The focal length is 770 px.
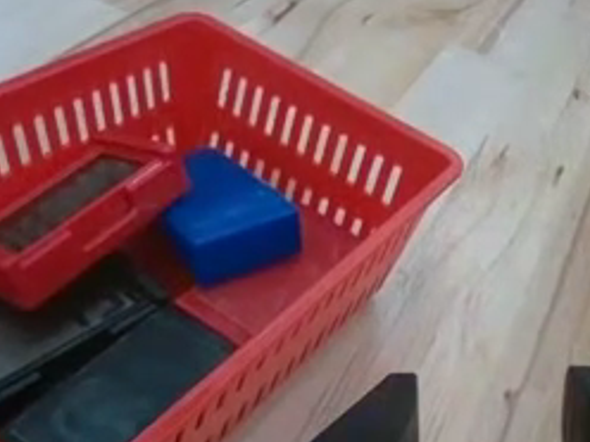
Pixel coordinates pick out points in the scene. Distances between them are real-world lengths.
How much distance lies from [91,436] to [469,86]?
26.0cm

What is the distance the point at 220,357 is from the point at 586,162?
0.213 meters

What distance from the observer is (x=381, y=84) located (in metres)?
0.374

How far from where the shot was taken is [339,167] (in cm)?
26.4

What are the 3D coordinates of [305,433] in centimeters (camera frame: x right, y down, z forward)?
(0.4, 6.3, 22.5)

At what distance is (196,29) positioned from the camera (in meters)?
0.276

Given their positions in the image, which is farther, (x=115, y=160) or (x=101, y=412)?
(x=115, y=160)

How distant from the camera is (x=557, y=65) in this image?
414 mm

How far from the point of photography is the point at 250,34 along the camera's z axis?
1.289ft

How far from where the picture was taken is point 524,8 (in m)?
0.463

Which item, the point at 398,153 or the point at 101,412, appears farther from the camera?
the point at 398,153

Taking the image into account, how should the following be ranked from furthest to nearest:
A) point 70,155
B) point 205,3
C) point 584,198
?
point 205,3
point 584,198
point 70,155

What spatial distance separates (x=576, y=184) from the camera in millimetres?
334

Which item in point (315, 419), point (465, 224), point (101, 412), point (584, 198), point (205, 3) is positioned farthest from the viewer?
point (205, 3)

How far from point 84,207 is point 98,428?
0.211ft

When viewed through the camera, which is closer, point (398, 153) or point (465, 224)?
point (398, 153)

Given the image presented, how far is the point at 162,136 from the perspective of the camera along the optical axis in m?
0.288

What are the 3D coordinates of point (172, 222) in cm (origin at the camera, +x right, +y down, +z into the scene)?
(-3.5, 0.1, 23.9)

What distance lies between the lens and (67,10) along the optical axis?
0.384 m

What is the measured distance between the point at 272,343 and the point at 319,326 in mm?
40

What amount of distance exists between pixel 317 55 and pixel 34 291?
0.211m

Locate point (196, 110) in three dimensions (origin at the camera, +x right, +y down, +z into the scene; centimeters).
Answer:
(-3.4, -3.9, 28.8)

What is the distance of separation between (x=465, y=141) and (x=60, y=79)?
180 millimetres
